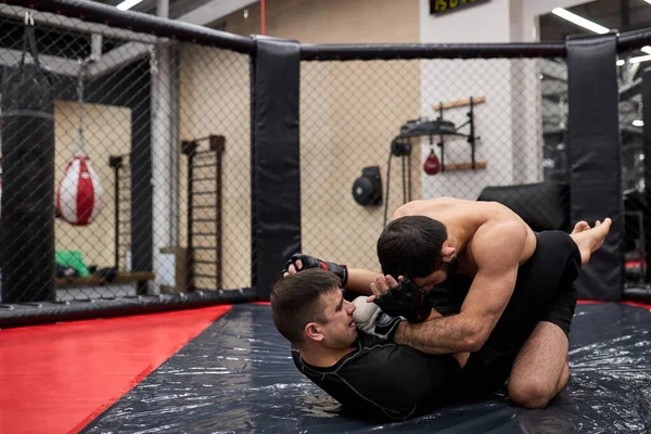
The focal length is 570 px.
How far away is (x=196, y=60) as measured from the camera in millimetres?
7844

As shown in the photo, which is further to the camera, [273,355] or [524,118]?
[524,118]

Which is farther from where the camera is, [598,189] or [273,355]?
[598,189]

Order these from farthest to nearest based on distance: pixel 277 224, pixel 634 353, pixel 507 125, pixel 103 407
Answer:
pixel 507 125
pixel 277 224
pixel 634 353
pixel 103 407

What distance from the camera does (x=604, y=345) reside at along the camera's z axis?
2.40m

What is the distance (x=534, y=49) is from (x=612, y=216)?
1.23 metres

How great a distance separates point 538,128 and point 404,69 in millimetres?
1401

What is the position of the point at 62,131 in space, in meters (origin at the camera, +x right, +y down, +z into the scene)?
(-4.43, -1.44, 9.56)

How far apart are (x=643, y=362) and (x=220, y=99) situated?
6.39 metres

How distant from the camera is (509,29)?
4.79 metres

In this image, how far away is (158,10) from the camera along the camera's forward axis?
6637mm

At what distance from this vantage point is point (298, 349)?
1.59 m

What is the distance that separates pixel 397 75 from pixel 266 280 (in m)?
2.73

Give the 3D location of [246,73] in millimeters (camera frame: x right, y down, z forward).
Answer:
(-1029, -1880, 7422)

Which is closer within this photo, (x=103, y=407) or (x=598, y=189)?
(x=103, y=407)

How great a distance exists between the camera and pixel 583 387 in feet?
6.03

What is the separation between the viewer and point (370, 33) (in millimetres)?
5770

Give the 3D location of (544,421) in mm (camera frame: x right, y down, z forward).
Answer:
(583, 545, 1513)

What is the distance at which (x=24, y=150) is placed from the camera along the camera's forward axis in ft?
10.9

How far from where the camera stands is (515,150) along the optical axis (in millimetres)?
4789

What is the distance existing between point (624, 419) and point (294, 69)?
2.87 metres

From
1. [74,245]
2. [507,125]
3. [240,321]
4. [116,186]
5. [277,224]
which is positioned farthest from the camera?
[74,245]

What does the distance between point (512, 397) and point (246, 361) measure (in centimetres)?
101
